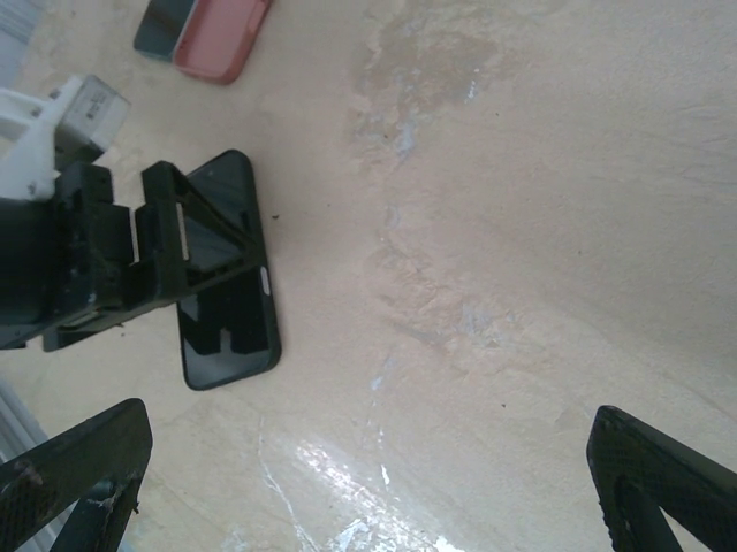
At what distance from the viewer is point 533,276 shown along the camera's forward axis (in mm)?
205

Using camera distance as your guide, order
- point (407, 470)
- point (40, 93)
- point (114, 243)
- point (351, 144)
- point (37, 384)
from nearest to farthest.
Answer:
point (114, 243) → point (407, 470) → point (351, 144) → point (37, 384) → point (40, 93)

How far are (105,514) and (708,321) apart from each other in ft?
0.658

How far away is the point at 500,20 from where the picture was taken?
0.238m

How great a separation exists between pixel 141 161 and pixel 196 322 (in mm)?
164

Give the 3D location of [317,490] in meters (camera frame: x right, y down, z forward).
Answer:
(-0.025, 0.113, 0.236)

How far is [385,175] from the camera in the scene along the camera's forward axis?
0.254 metres

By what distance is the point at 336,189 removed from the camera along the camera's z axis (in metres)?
0.268

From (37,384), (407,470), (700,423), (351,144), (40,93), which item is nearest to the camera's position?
(700,423)

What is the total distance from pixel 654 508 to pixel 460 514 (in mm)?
137

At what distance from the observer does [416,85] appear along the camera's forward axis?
0.839ft

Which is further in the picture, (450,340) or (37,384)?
(37,384)

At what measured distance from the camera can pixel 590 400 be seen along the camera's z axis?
0.185 meters

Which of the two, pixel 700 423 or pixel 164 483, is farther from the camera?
pixel 164 483

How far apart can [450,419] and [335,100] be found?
0.651 feet

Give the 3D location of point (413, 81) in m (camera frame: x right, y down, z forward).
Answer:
(0.027, -0.109, 0.257)

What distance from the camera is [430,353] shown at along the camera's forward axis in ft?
0.725

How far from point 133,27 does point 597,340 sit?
0.468 m

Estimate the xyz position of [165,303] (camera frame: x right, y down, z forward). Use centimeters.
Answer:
(-9.1, 1.4, 20.5)

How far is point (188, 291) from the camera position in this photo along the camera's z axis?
21.0cm

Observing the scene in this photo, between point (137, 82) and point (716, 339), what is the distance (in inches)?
17.66

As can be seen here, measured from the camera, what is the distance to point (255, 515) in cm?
25.1

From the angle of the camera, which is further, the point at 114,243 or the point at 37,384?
the point at 37,384
